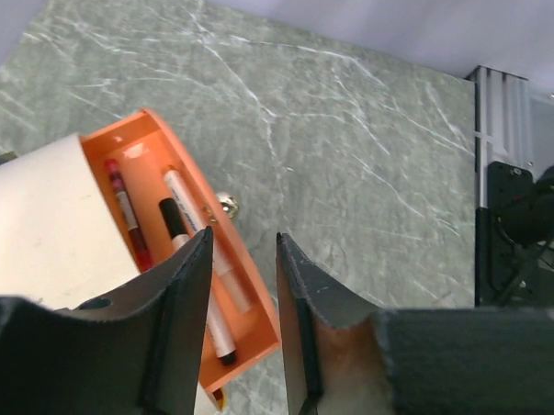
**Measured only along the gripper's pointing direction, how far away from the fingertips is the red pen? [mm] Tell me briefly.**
The axial distance from the jaws to the red pen is 53 mm.

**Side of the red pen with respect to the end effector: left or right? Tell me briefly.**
In this image, the red pen sits on the gripper's left.

